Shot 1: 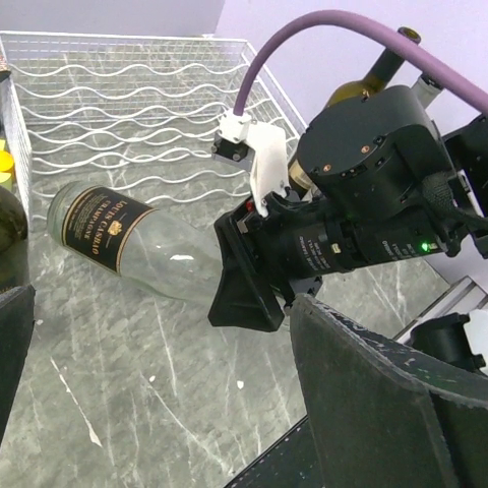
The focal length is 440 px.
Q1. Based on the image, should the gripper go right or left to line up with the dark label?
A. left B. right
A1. A. left

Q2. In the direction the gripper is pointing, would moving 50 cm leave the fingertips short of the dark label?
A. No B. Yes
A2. A. No

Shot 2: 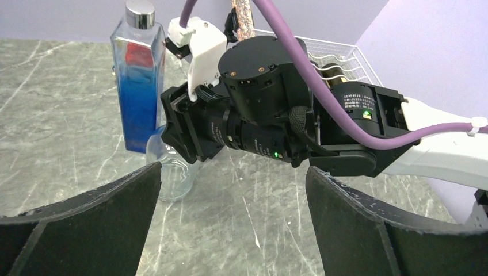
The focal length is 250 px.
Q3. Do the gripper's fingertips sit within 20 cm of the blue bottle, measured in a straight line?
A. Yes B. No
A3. B. No

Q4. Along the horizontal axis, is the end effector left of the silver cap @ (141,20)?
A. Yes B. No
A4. B. No

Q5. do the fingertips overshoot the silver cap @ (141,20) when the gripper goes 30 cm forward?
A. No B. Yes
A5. B. Yes

